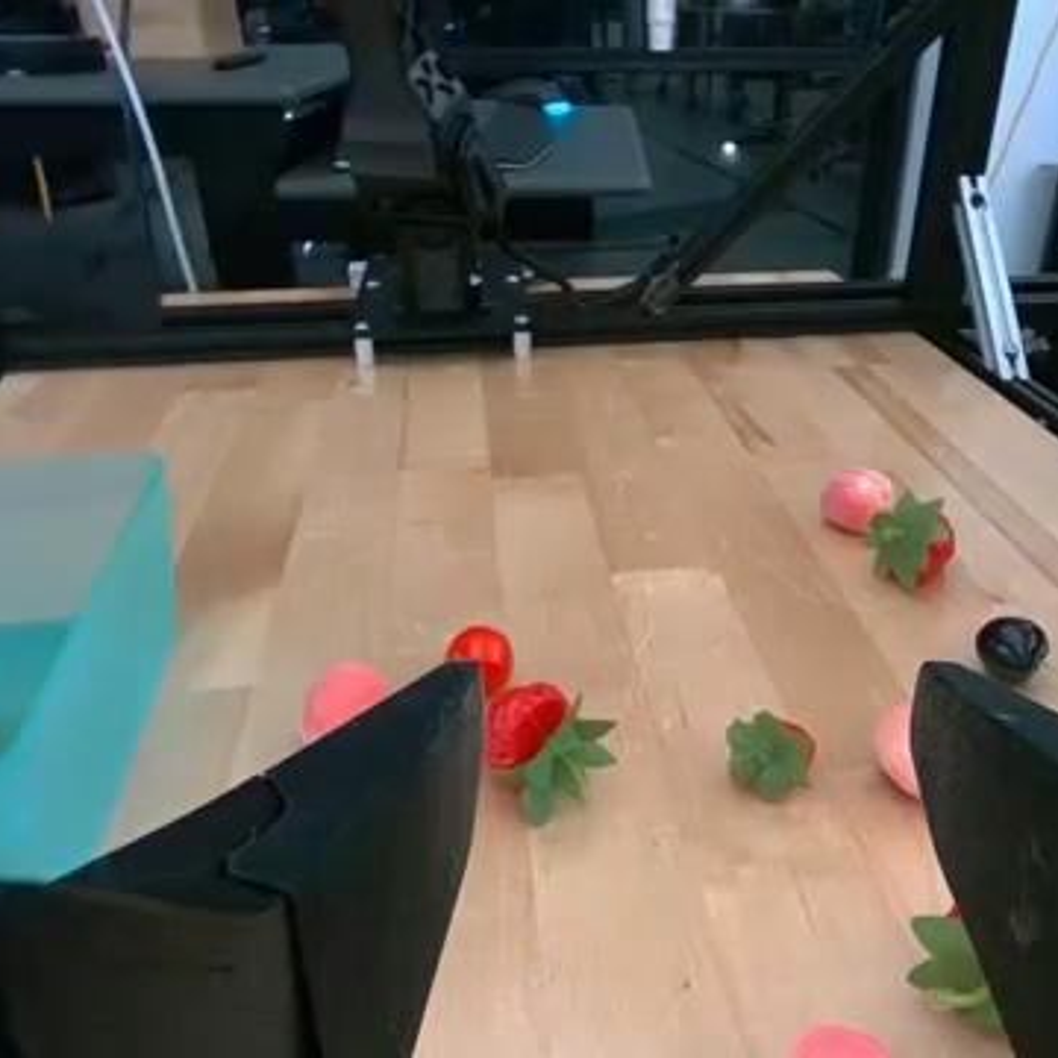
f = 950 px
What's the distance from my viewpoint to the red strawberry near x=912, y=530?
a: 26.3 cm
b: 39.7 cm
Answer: b
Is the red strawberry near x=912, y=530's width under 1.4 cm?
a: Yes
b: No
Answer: b
